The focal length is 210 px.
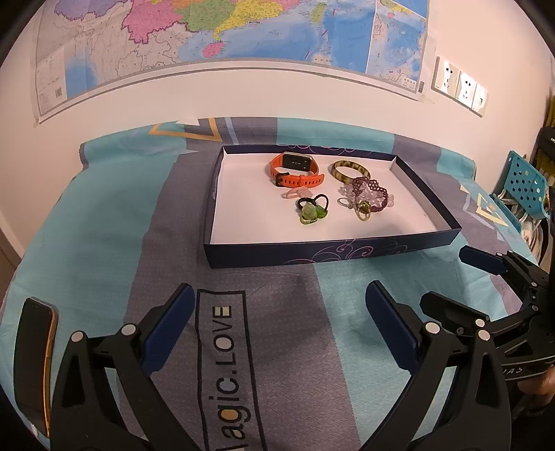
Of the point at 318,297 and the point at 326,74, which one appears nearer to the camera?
the point at 318,297

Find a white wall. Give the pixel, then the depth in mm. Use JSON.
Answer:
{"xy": [277, 101], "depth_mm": 338}

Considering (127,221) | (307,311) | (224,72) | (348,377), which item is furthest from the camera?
(224,72)

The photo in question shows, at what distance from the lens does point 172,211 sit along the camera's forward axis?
22.0 centimetres

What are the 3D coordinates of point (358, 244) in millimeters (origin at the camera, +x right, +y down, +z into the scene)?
(69, 18, 178)

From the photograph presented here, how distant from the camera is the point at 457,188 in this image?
344 mm

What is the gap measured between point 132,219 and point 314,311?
0.218 m

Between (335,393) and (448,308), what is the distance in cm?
9.4

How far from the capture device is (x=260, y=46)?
0.263 metres

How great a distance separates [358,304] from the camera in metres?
0.162

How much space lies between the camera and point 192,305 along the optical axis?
10.2cm

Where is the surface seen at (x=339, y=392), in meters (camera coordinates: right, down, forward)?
(0.042, 0.117, 0.109)

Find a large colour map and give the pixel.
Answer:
[225,31]

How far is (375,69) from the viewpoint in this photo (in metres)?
0.298

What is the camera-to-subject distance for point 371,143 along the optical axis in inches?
15.22

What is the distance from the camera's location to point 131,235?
0.624 feet

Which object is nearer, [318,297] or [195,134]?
[318,297]

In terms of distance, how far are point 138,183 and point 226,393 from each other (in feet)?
0.939

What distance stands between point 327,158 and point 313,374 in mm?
290
